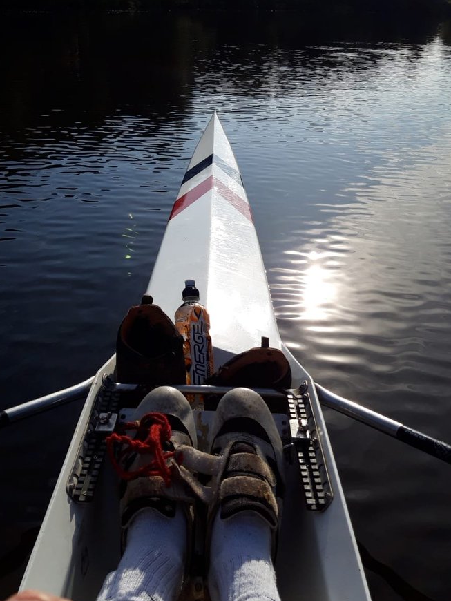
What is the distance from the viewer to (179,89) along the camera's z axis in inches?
887

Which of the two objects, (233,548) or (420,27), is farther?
(420,27)

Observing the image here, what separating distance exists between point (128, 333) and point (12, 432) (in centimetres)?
193

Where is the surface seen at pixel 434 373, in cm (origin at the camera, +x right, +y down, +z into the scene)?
(225, 78, 635)

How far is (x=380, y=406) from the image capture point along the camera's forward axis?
5.85 metres

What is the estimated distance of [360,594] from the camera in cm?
279

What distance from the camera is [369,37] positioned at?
171ft

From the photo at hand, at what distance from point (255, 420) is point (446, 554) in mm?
1990

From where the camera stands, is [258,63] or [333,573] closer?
[333,573]

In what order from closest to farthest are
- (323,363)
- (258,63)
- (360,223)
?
(323,363), (360,223), (258,63)

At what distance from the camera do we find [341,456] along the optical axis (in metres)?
5.20

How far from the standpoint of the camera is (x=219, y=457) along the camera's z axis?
124 inches

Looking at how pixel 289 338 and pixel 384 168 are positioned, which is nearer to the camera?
pixel 289 338

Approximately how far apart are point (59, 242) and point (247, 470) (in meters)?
6.84

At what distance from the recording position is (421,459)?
5221mm

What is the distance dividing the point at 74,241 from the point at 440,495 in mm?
6437

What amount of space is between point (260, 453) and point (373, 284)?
5432 mm

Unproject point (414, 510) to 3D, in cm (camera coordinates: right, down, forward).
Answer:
(148, 164, 467)

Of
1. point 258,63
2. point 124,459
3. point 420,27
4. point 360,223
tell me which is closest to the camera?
point 124,459

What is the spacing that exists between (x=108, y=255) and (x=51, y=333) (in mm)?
2276

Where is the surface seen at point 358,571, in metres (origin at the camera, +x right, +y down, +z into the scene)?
(0.64, 1.31, 2.90)

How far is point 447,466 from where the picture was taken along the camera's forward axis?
517cm

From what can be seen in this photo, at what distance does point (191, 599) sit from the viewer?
2.90 m
